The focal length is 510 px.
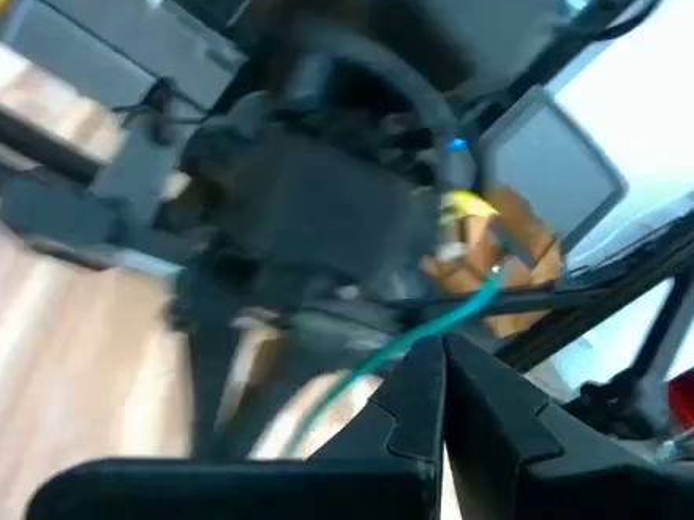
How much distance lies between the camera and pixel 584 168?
1.49 m

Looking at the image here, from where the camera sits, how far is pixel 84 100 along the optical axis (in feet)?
1.70

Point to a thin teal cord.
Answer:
(424,332)

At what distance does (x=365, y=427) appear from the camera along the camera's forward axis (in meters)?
0.06

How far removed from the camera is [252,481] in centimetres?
3.5

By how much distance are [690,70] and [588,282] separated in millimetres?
2012

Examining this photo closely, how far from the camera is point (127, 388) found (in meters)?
0.36

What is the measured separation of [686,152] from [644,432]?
1918 millimetres

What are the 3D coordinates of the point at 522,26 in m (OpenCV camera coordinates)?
(0.060, -0.080, 0.170)

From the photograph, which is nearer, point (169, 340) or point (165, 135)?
point (169, 340)

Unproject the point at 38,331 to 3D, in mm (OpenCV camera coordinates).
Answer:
(-198, 46, 341)

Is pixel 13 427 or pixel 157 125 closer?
pixel 13 427

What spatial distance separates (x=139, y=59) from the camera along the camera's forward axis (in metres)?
2.17

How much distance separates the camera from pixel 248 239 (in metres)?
0.18

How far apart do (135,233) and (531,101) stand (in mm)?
1474

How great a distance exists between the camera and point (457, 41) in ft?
0.54

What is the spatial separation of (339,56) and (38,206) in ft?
0.36

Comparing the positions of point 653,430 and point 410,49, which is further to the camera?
point 653,430
